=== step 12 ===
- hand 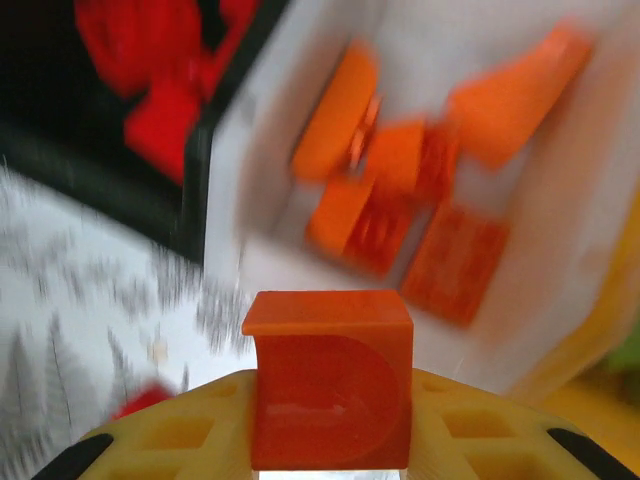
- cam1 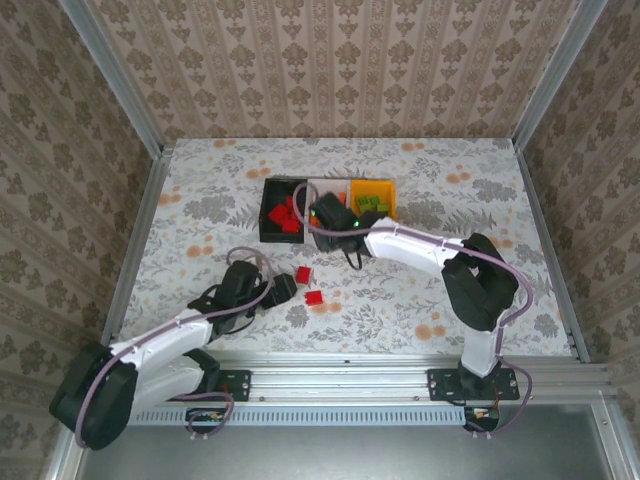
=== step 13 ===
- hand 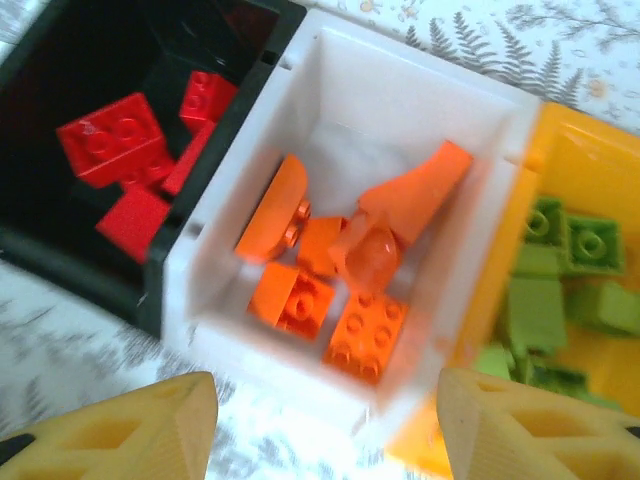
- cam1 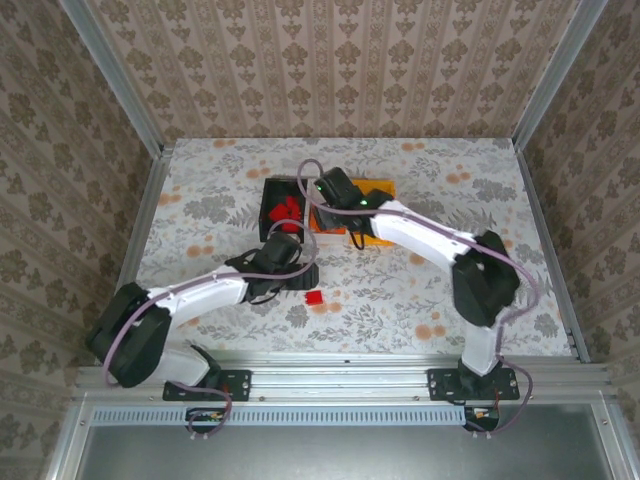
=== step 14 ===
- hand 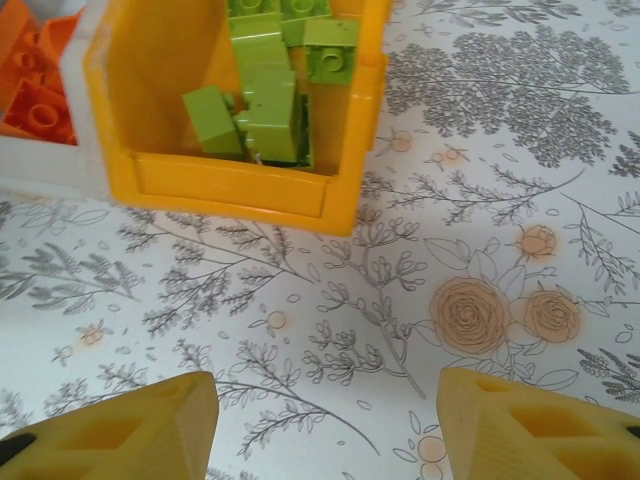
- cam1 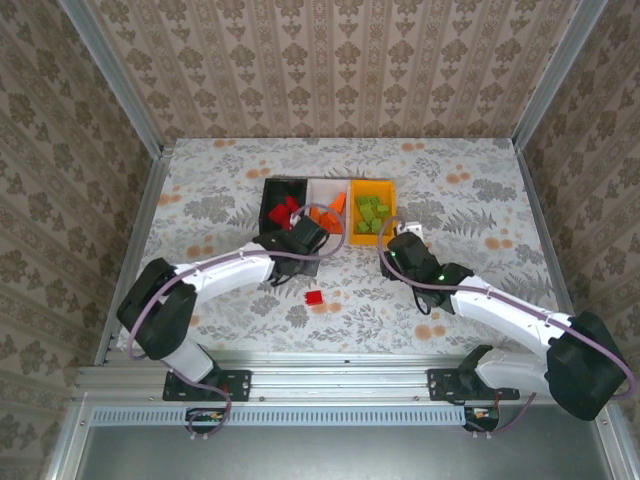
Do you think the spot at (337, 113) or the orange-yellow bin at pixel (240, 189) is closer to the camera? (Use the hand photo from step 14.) The orange-yellow bin at pixel (240, 189)
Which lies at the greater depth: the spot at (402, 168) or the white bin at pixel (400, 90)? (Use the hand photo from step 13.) The spot at (402, 168)
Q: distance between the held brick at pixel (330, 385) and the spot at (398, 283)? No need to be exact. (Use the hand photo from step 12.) Around 11 cm
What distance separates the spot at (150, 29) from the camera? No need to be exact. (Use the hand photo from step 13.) Around 25 cm
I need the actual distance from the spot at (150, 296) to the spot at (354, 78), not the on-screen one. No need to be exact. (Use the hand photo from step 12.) Around 14 cm
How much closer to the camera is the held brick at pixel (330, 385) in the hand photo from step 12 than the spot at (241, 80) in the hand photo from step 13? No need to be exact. 18 cm
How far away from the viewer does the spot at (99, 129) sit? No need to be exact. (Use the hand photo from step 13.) Around 21 cm
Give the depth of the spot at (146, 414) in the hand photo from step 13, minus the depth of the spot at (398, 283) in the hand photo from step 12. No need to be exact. -11 cm
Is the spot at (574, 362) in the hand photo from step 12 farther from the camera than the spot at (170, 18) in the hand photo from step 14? No
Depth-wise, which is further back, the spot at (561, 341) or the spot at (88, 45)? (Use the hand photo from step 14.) The spot at (561, 341)
